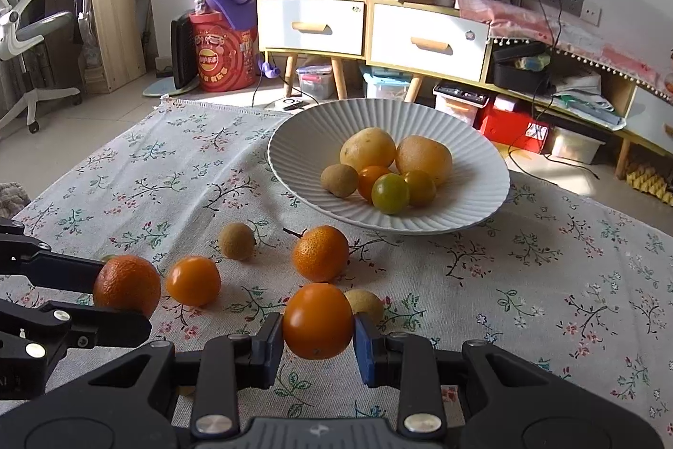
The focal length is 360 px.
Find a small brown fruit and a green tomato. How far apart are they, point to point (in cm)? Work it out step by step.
Small brown fruit: pixel (234, 240), depth ≈ 23.9 cm
Green tomato: pixel (390, 195), depth ≈ 24.7 cm
Difference across the image ≈ 11.3 cm
Depth difference = 24.7 − 23.9 = 0.8 cm
Total distance = √(difference across the image² + depth difference²) = √(11.3² + 0.8²) = 11.3 cm
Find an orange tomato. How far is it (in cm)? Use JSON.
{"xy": [316, 324], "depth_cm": 13.5}
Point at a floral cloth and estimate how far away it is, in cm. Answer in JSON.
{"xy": [562, 281], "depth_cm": 23.3}
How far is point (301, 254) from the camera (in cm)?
22.2
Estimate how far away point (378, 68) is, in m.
1.119
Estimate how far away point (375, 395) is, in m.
0.174
